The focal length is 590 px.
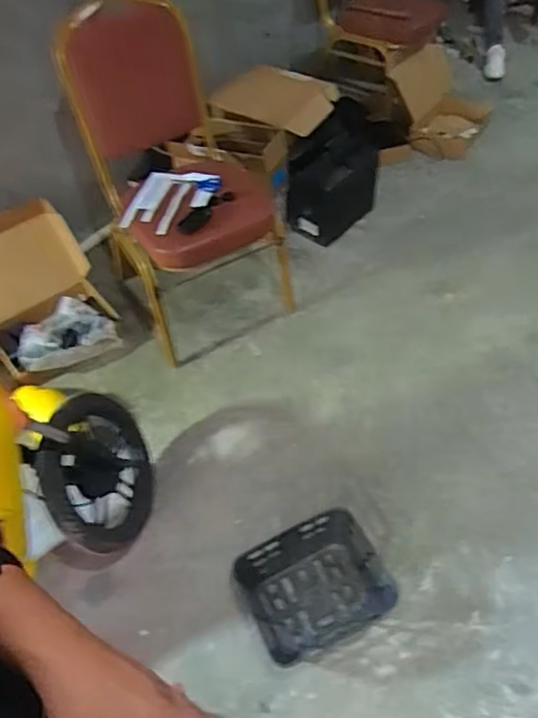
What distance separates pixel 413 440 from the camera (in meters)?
1.619

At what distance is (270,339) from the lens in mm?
1882

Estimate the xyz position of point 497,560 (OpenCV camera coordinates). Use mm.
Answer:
(558, 490, 1453)

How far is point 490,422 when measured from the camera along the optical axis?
5.412ft

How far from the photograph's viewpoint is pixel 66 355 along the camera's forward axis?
6.088 feet

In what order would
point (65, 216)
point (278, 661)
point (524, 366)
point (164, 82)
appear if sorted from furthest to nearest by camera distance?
1. point (65, 216)
2. point (524, 366)
3. point (164, 82)
4. point (278, 661)

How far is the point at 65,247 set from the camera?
6.372ft

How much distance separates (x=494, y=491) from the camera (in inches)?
60.96

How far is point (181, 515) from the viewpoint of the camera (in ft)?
5.100

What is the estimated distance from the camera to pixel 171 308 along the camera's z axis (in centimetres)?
203.6

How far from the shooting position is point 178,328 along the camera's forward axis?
1.939 metres

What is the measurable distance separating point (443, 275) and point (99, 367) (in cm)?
115.3

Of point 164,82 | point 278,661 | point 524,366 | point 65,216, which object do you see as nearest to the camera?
point 278,661

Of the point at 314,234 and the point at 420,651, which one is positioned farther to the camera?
the point at 314,234

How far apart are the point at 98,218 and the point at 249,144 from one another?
57.2 cm

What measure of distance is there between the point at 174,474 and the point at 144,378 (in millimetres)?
320

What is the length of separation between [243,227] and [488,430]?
2.864 ft

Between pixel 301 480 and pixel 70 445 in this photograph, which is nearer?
pixel 70 445

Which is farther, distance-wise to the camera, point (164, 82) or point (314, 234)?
point (314, 234)

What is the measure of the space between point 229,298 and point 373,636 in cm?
116.6

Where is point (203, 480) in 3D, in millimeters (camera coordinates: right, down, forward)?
(-177, 326, 1619)

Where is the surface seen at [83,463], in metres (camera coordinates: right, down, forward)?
(-0.430, 0.242, 1.400)

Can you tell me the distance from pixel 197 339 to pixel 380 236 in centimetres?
74.3
